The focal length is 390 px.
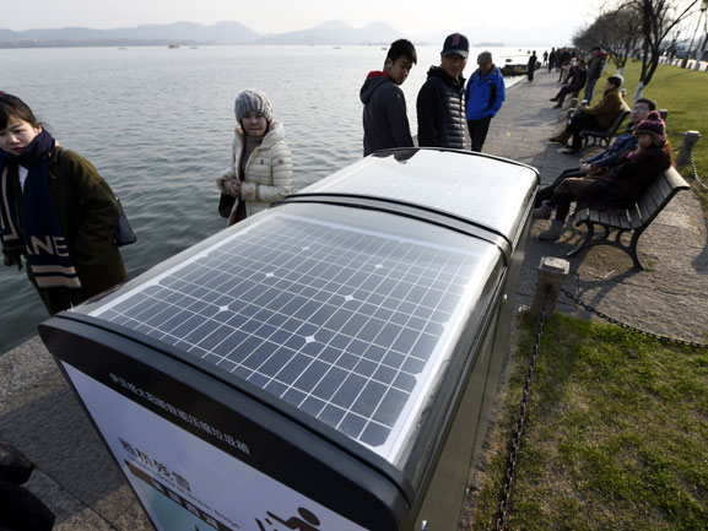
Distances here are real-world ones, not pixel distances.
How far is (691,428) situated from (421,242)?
9.39ft

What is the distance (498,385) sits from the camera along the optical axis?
133 inches

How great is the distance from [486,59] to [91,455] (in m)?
7.86

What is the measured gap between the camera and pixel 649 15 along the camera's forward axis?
11005 mm

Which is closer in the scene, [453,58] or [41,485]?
[41,485]

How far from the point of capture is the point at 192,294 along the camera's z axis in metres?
1.46

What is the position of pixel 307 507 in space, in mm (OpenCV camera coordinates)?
(-122, 635, 1026)

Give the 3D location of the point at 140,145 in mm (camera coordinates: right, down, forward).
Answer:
(-8262, -4659, 15189)

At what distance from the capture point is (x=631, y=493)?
2.53 metres

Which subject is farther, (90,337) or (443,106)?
(443,106)

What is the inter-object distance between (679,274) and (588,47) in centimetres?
6836

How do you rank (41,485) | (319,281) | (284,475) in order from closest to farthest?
1. (284,475)
2. (319,281)
3. (41,485)

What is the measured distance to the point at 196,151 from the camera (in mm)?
14552

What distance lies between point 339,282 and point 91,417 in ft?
3.74

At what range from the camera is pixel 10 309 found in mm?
6724

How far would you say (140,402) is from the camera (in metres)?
1.27

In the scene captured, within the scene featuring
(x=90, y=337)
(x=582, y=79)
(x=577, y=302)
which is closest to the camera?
(x=90, y=337)

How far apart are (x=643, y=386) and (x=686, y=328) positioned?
3.87 ft

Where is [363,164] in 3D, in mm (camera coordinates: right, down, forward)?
(75, -755, 2923)

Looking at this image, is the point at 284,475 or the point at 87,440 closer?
the point at 284,475

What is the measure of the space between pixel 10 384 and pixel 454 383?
12.2ft

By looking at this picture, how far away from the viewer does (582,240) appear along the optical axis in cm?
556

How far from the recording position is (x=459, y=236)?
1.85m
